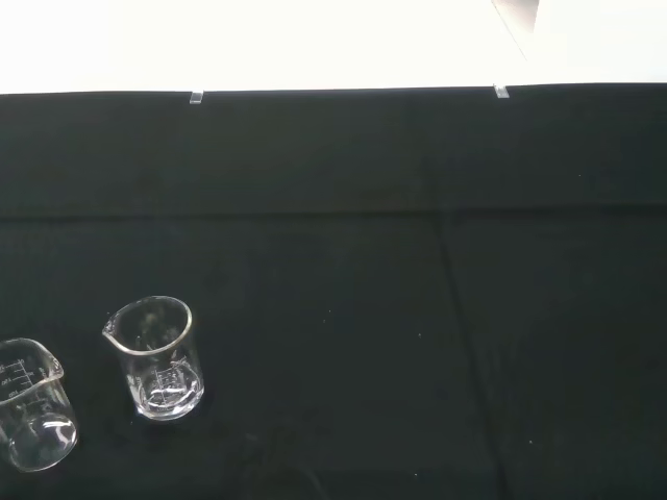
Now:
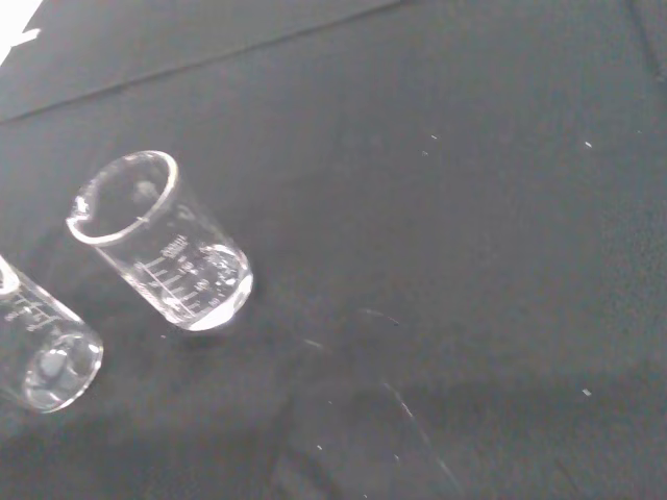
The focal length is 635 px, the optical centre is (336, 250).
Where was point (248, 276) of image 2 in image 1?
[202, 387]
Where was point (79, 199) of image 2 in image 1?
[109, 319]
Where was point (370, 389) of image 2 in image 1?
[291, 471]
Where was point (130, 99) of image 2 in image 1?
[82, 227]
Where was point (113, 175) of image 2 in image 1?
[133, 306]
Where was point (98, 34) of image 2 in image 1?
[42, 160]
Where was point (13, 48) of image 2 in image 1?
out of view
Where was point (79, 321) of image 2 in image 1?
[64, 404]
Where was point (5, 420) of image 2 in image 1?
out of view
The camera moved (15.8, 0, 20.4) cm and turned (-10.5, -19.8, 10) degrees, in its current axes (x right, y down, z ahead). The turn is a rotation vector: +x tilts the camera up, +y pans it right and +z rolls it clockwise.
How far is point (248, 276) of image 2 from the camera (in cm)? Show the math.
Same point in image 1: (202, 387)
Lens distortion: small
Without the rotation = (202, 387) rotated by (10.5, 19.8, -10) degrees = (439, 269)
Parallax in x = 439 - 248 = 191 px
Pixels from centre = 439 - 336 = 103 px
Depth = (focal length × move right - pixels from centre × move ahead) / parallax = (635 × 15.8 - 103 × 20.4) / 191 = (10033 - 2101.2) / 191 = 7931.8 / 191 = 41.5 cm
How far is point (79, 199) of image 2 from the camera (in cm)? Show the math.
Same point in image 1: (109, 319)
Lens distortion: small
Without the rotation = (109, 319) rotated by (10.5, 19.8, -10) degrees = (342, 219)
Parallax in x = 342 - 79 = 263 px
Pixels from centre = 342 - 336 = 6 px
Depth = (focal length × move right - pixels from centre × move ahead) / parallax = (635 × 15.8 - 6 × 20.4) / 263 = (10033 - 122.4) / 263 = 9910.6 / 263 = 37.7 cm
